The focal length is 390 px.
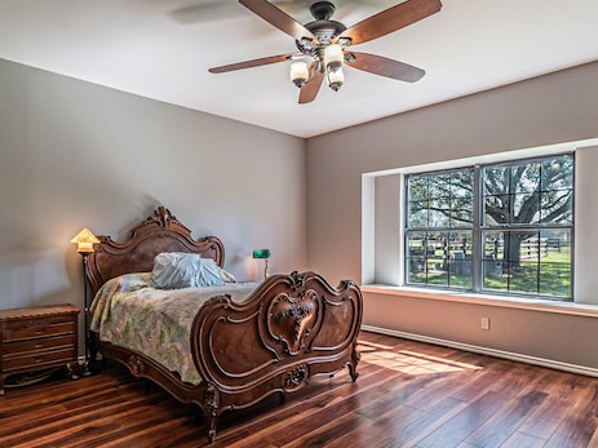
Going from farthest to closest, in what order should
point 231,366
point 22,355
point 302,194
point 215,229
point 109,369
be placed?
point 302,194 → point 215,229 → point 109,369 → point 22,355 → point 231,366

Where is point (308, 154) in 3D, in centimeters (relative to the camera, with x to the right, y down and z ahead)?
(12, -107, 606)

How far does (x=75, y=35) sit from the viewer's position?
2.91 meters

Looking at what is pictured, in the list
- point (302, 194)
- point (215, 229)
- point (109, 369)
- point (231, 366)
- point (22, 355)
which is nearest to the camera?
point (231, 366)

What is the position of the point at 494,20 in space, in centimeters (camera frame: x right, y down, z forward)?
(135, -142, 284)

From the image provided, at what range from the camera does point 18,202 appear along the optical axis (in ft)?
11.0

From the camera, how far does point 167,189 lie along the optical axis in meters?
4.36

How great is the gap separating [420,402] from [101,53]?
12.4 feet

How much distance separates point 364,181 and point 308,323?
2.89 meters

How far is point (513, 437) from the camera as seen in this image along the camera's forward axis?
8.17 feet

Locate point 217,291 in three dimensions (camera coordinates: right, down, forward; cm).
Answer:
(-72, 60, 338)

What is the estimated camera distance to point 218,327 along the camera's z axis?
2422mm

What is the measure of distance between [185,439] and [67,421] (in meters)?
0.89

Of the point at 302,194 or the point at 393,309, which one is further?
the point at 302,194

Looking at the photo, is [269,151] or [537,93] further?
[269,151]

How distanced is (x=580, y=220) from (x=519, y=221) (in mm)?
539

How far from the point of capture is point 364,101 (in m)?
4.46

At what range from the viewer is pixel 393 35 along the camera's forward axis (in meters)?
3.02

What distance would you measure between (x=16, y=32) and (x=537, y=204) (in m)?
5.00

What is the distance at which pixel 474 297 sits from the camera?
4.35m

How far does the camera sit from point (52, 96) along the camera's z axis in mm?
3567

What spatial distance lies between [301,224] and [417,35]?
3.38 metres

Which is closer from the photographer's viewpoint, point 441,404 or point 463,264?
point 441,404
